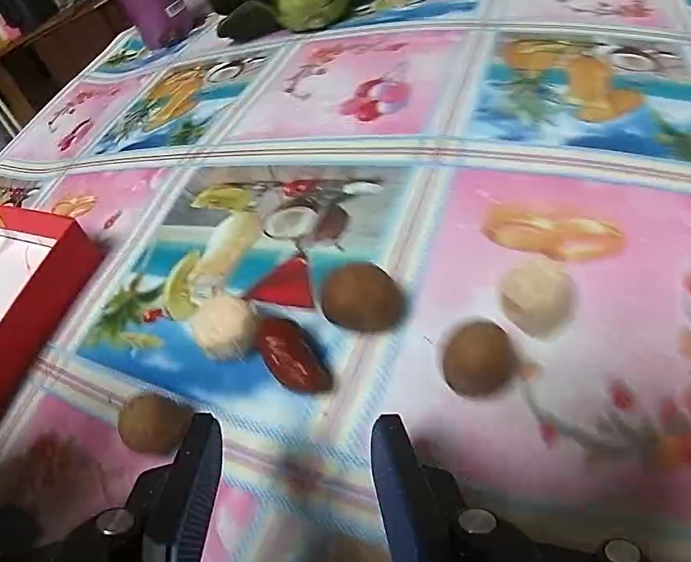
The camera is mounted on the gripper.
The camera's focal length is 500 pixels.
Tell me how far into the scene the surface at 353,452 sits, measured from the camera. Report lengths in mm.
139 millimeters or so.
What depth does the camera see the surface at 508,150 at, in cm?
I'd say 20 centimeters.
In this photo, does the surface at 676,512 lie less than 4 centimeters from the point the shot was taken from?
No
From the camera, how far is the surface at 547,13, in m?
0.28 meters from the camera.
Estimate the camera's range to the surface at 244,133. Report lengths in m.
Estimated at 0.27 meters.
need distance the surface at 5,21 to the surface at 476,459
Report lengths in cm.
~196 centimeters
